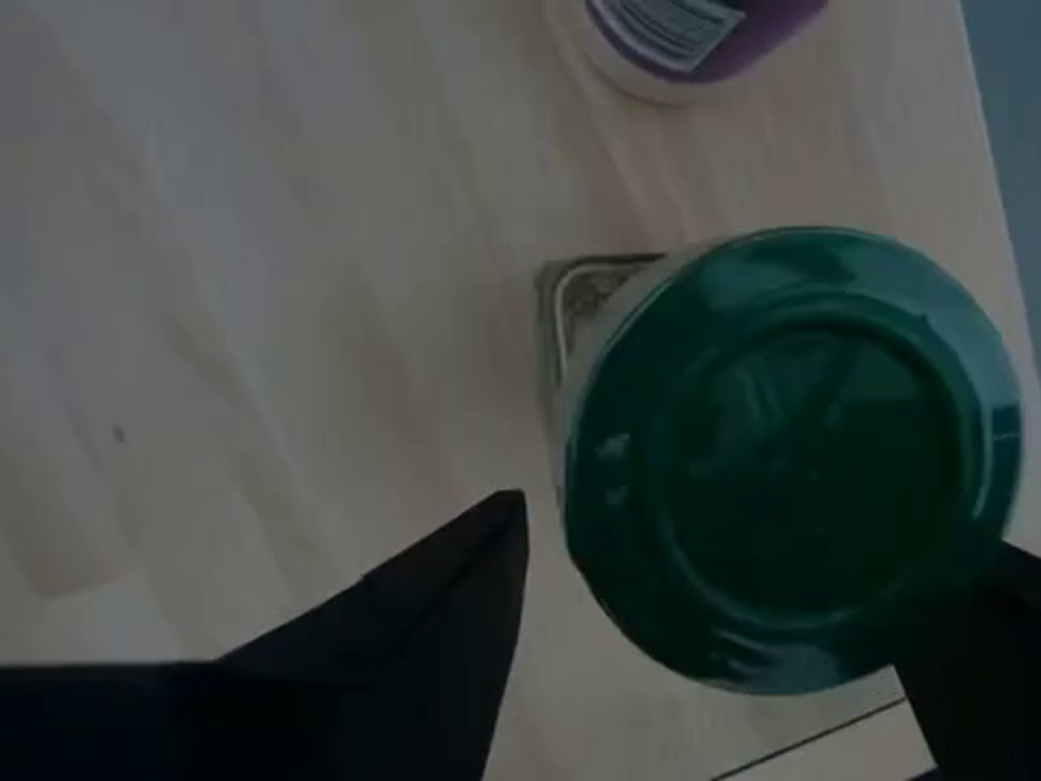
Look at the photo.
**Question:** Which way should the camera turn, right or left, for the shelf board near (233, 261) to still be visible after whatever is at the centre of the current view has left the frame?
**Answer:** left

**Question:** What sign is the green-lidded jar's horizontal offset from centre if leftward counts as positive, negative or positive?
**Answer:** negative

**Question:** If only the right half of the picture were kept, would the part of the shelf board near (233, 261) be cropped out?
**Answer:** yes

